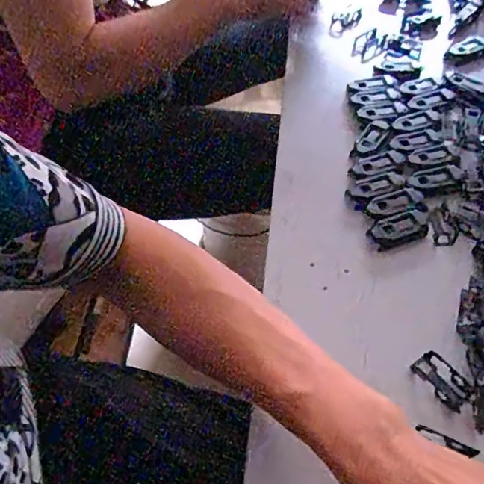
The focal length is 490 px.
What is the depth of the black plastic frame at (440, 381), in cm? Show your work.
Endpoints: (419, 357), (465, 402)
Actual size ≈ 4.4 cm
Apparent size = √((465 - 419)² + (402 - 357)²) = 64 px
Distance = focal length · actual size / apparent size = 490 · 4.4 / 64 = 33.7 cm
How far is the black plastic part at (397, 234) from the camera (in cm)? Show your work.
Endpoints: (369, 238), (427, 220)
Actual size ≈ 4.9 cm
Apparent size = √((427 - 369)² + (238 - 220)²) = 61 px
Distance = focal length · actual size / apparent size = 490 · 4.9 / 61 = 39.4 cm
